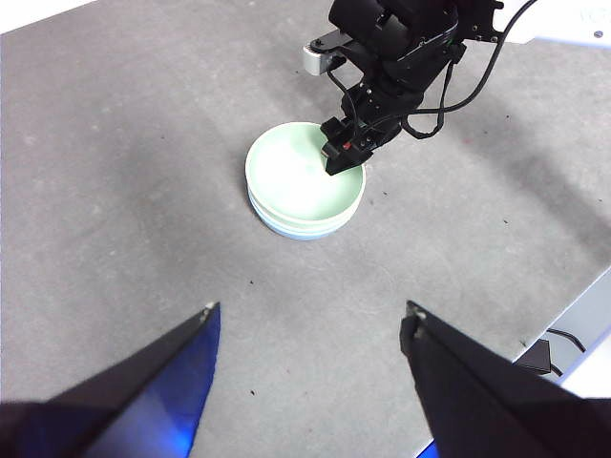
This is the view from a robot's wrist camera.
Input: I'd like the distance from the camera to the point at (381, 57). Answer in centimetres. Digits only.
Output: 38.1
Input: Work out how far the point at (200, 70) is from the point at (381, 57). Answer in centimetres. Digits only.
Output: 35.8
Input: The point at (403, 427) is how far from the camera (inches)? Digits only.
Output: 18.1
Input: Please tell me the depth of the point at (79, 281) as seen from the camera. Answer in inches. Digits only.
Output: 19.3
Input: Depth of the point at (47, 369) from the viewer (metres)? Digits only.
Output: 0.448
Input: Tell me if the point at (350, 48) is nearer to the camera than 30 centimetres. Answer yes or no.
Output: no
